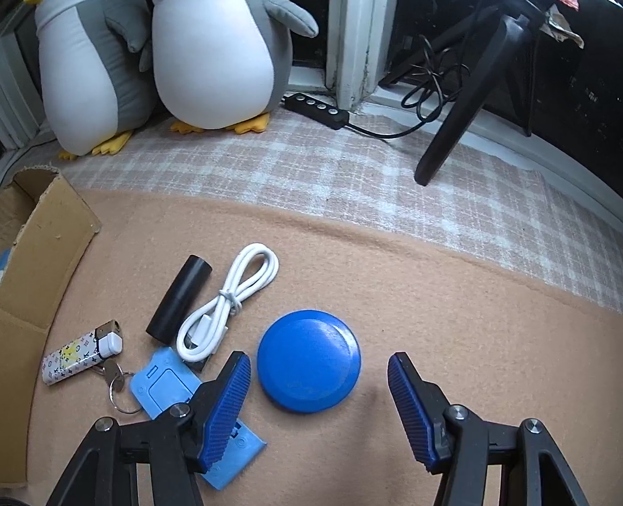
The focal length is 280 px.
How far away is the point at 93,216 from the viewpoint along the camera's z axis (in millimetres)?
171

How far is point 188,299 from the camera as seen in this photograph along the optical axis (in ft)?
0.46

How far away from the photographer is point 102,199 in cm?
19.7

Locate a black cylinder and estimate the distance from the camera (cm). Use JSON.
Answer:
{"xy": [181, 297], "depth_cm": 13.7}

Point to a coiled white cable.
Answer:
(232, 302)

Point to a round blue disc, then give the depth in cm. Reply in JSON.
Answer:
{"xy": [309, 359], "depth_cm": 11.9}

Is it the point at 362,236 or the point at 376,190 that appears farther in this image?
the point at 376,190

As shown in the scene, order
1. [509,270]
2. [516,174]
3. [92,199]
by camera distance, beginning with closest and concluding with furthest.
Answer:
[509,270]
[92,199]
[516,174]

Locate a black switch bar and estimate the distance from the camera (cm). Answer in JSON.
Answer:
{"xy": [317, 108], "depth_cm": 24.0}

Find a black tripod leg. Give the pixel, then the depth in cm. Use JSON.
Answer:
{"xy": [464, 110], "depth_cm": 15.4}

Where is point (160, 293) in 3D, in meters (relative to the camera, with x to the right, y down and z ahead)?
(-0.093, 0.022, 0.152)

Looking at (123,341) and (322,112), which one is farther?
(322,112)

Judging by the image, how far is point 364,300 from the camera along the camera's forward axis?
0.493 ft

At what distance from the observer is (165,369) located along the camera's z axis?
11.6 cm

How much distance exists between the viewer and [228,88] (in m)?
0.19

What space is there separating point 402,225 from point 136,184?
0.22 m

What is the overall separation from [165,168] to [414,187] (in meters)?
0.21

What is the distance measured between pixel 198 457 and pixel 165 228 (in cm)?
15.9

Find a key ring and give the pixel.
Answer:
[121,376]

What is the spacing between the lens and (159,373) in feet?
0.38

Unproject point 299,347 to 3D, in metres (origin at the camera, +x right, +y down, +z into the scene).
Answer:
(-0.006, 0.043, 0.122)

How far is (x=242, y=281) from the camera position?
154mm

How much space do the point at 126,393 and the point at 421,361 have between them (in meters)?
0.17
